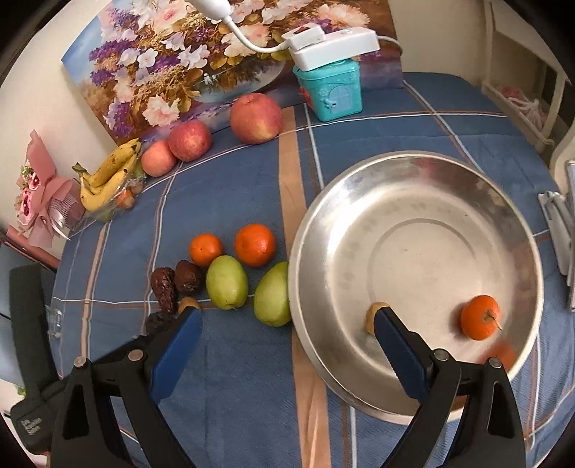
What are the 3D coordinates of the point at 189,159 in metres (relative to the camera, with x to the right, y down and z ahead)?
(-0.164, -0.148, 0.325)

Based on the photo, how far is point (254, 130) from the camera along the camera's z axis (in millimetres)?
264

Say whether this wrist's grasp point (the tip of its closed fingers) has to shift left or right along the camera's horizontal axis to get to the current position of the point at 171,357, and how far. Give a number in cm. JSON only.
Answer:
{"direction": "left", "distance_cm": 4.6}

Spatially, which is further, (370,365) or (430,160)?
(430,160)

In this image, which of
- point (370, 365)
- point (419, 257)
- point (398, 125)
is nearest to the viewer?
point (370, 365)

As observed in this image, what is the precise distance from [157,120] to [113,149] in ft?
0.767

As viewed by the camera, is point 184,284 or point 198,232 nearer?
point 184,284

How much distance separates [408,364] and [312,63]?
30.3 centimetres

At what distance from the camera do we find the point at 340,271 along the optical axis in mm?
185

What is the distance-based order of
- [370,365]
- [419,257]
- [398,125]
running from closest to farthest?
[370,365]
[419,257]
[398,125]

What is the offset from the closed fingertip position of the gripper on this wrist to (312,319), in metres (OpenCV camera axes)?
(0.018, 0.016, 0.025)

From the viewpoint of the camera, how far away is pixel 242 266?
0.649 feet

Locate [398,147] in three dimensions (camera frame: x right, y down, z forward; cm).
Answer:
(13.0, -11.7, 21.6)

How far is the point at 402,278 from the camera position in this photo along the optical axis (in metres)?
0.166

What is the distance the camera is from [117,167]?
0.312 metres

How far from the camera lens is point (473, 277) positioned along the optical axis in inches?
5.59

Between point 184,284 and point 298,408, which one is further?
point 184,284

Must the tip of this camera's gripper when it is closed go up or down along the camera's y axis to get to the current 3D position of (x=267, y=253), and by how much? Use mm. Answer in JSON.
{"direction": "up", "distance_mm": 31}

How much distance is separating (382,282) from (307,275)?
2.53 inches

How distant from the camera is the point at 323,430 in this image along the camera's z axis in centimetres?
13.1

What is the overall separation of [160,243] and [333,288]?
239mm

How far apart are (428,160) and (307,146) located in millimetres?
146

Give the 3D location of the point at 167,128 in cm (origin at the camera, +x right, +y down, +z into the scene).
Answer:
(-23.4, -23.2, 33.9)

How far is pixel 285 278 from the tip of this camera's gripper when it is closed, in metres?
0.040

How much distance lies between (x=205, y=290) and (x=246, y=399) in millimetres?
118

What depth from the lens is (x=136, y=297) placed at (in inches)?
9.83

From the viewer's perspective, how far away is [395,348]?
7.9 centimetres
